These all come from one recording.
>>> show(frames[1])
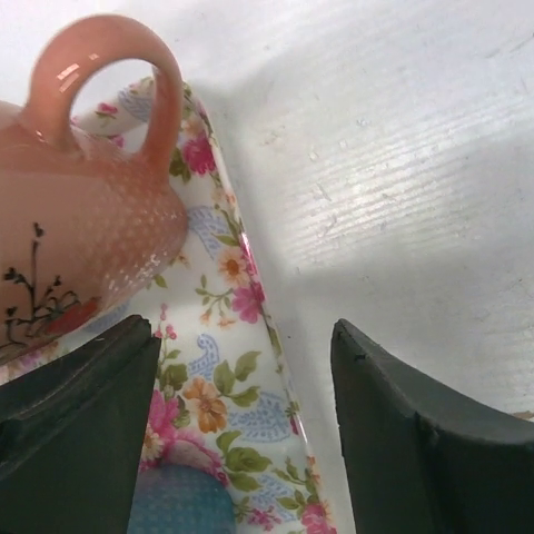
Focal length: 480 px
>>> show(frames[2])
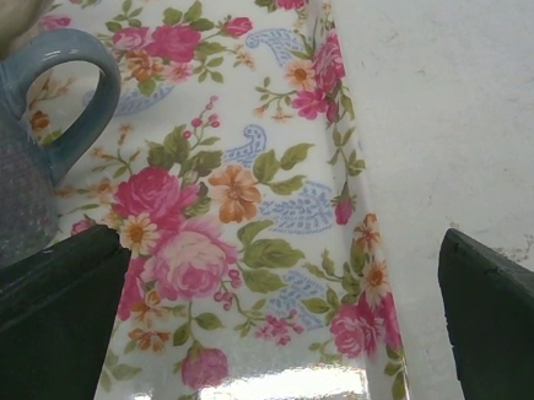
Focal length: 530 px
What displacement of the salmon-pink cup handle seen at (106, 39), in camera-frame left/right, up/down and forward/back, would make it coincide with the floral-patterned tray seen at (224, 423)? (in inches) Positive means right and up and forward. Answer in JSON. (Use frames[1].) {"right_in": 0.9, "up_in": -4.9, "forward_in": 3.8}
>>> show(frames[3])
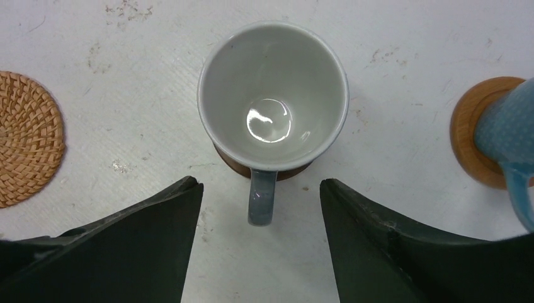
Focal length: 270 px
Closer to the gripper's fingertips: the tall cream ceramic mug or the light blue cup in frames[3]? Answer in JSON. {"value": "tall cream ceramic mug"}
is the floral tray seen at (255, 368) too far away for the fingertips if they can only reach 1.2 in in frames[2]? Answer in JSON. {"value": true}
